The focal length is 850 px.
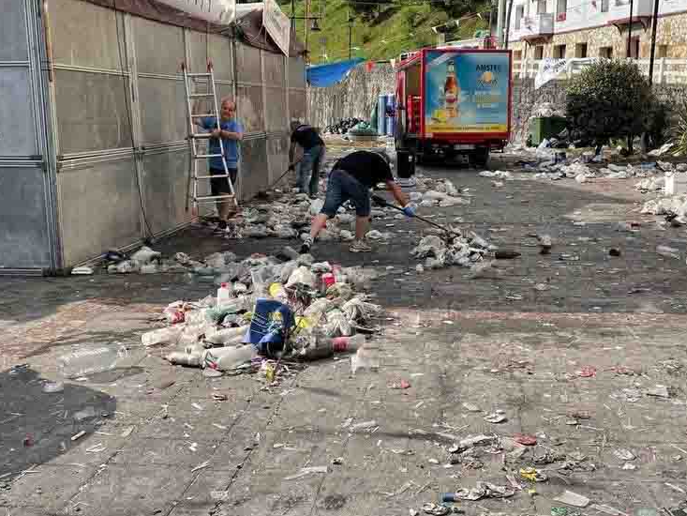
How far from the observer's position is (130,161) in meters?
9.83

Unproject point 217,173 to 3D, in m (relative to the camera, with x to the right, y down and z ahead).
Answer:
(-1.77, -1.20, 12.06)

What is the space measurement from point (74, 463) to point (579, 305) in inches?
182

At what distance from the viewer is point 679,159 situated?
69.2 ft

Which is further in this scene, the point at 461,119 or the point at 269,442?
the point at 461,119

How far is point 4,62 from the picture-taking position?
26.9ft

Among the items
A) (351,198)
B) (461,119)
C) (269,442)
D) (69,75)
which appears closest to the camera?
(269,442)

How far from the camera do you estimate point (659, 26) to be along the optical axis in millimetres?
35948

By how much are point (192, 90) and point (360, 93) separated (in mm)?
38666

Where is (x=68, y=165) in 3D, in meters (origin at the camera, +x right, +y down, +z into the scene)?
(-2.69, -0.90, 8.43)

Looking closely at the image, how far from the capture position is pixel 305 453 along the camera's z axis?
4.26m

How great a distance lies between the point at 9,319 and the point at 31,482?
10.6 ft

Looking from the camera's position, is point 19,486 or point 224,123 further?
point 224,123

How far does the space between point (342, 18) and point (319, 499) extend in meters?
73.7

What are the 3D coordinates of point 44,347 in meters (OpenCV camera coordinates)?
(-2.13, 0.64, 6.15)

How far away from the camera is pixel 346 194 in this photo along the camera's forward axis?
1003cm

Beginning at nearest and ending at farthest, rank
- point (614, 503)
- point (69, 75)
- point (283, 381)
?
point (614, 503) < point (283, 381) < point (69, 75)

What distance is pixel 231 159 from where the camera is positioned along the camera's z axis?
11902 mm

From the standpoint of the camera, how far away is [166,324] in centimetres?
676

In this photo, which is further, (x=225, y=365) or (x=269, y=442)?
(x=225, y=365)

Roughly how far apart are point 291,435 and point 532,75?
30.7 metres

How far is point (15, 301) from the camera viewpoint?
24.7 ft

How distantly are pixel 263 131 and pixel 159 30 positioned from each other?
5519 mm
